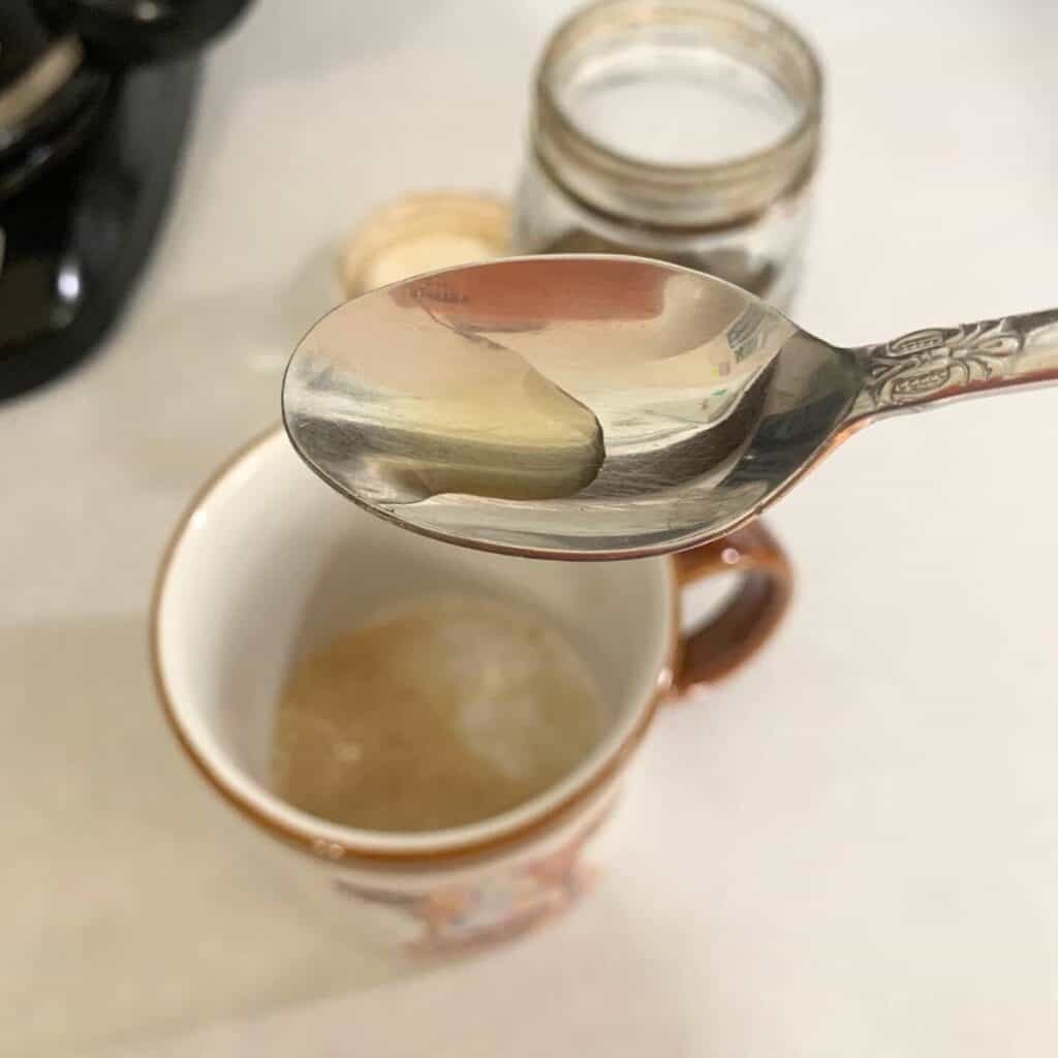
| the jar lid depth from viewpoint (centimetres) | 42.3 |
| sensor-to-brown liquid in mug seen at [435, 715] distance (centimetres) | 35.8 |
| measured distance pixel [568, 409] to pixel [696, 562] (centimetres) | 5.3 |
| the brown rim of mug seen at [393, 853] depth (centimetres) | 28.4 |
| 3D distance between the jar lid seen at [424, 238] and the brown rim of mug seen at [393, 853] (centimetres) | 18.0 |
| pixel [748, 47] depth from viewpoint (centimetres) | 38.4 |
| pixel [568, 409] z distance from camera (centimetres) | 27.0 |
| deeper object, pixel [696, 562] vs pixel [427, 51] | pixel [427, 51] |
